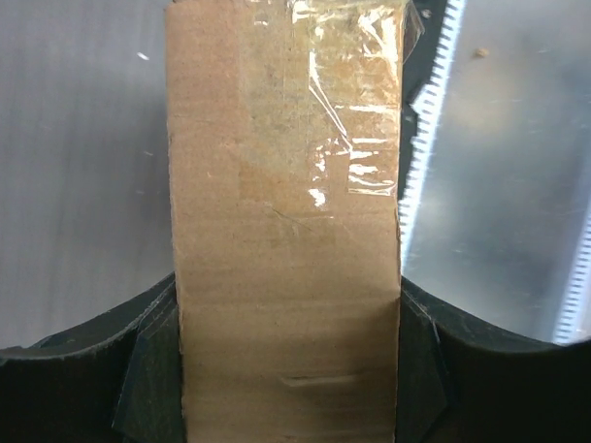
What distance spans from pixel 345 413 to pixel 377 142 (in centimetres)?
7.4

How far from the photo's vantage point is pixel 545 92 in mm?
505

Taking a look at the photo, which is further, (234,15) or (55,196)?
(55,196)

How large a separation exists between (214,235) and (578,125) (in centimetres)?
63.3

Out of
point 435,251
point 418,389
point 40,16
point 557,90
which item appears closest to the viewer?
point 418,389

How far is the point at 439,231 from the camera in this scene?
472mm

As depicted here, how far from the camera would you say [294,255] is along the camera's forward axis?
0.335ft

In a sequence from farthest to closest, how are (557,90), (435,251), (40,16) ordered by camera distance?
(557,90) > (435,251) > (40,16)

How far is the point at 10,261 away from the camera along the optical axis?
30.5 cm

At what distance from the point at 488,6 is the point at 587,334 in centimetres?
55.8

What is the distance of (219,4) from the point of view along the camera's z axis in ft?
0.308

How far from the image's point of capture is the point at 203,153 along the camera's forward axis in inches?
3.92

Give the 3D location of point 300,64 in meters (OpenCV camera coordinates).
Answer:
(0.001, -0.041, 0.099)

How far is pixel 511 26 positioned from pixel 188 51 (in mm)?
511

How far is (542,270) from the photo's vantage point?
56.7 cm

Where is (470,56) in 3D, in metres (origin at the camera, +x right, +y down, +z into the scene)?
(0.207, -0.196, 0.447)

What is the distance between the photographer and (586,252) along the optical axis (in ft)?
1.972

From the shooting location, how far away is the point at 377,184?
10.5 cm

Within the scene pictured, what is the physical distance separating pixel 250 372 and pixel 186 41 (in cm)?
8.7

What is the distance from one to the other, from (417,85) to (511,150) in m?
0.176

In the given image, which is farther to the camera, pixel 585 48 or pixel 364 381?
pixel 585 48

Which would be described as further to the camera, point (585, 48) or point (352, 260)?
point (585, 48)

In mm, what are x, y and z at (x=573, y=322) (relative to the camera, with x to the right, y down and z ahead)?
(457, 166, 618)
